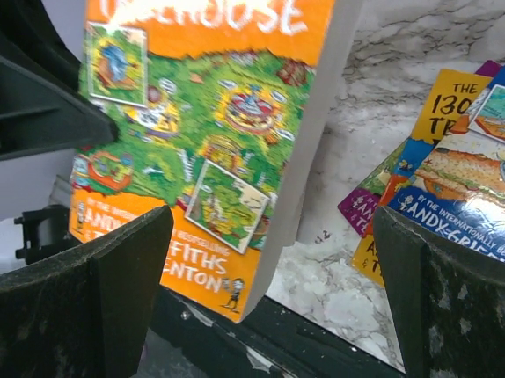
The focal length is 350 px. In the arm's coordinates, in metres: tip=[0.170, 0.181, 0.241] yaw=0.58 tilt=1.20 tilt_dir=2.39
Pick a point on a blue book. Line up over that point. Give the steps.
Blue book: pixel (486, 191)
Going straight down, the gripper lands at: (404, 240)
Error right in the image ≈ 0.079 m
Error up in the image ≈ 0.027 m
Image right, in the arm's axes = (cos(yaw), sin(yaw)) = (cos(0.58), sin(0.58)) = (0.836, 0.548)
Image up, in the arm's axes = (-sin(yaw), cos(yaw)) = (-0.548, 0.836)
Move = error right × image right + error up × image up = 0.079 × (0.836, 0.548) + 0.027 × (-0.548, 0.836) = (0.051, 0.066) m
Target = tip + move = (0.170, 0.181) + (0.051, 0.066) = (0.221, 0.247) m
Distance to move = √(0.051² + 0.066²) = 0.083 m
Lined up to begin with (within 0.02 m)? 0.083 ≥ 0.02, so no
